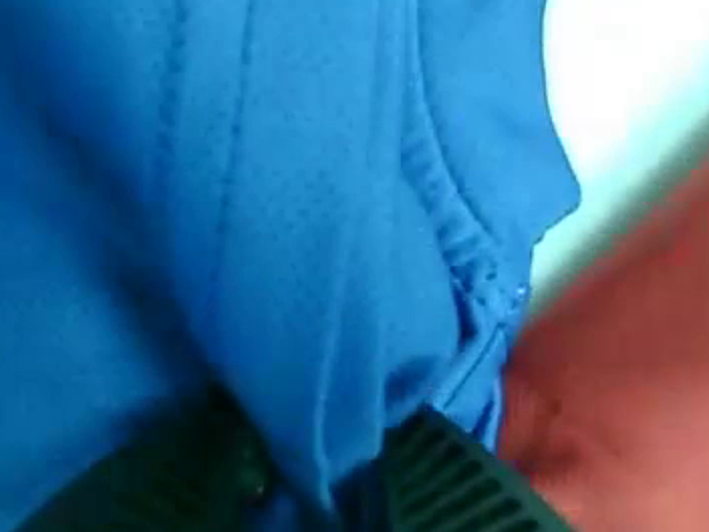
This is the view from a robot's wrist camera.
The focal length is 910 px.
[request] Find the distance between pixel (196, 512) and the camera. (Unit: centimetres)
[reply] 10.1 cm
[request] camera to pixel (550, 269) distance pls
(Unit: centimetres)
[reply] 15.1 cm
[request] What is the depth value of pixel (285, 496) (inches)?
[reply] 4.8 in
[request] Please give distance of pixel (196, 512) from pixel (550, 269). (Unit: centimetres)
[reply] 7.6 cm
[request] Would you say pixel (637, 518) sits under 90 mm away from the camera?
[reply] no
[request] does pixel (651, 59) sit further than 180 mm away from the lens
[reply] no
